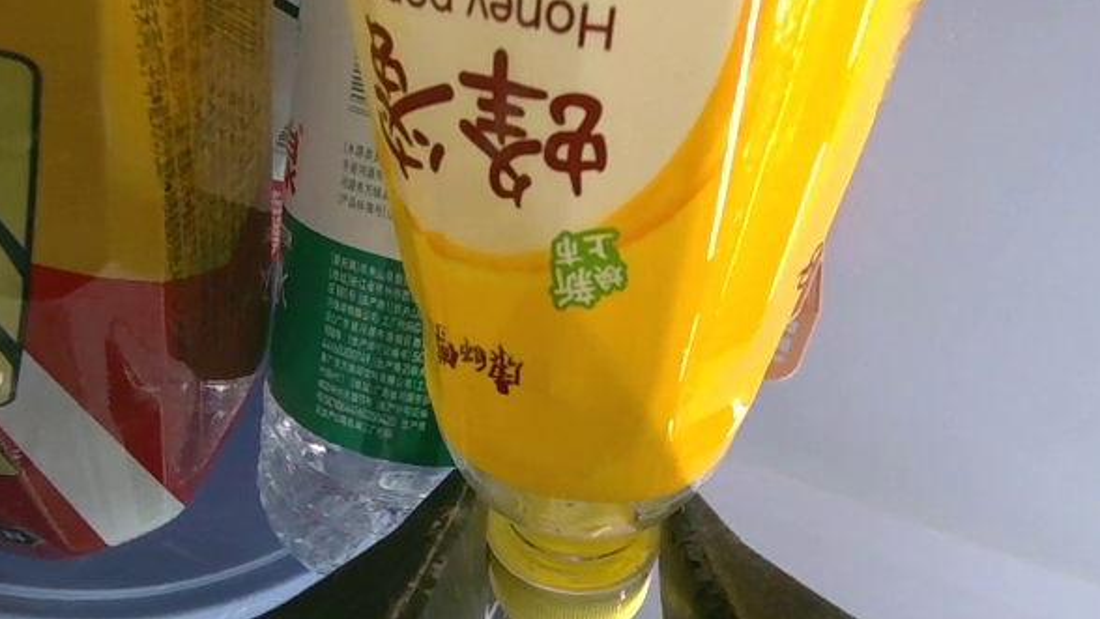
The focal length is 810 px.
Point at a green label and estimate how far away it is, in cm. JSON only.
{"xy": [348, 384], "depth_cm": 14.1}
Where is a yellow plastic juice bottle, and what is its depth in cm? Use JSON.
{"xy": [629, 53], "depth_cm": 6.6}
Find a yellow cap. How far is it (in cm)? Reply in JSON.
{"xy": [556, 614], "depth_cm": 12.1}
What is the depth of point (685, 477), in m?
0.096
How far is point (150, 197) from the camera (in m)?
0.097
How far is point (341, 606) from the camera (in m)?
0.074
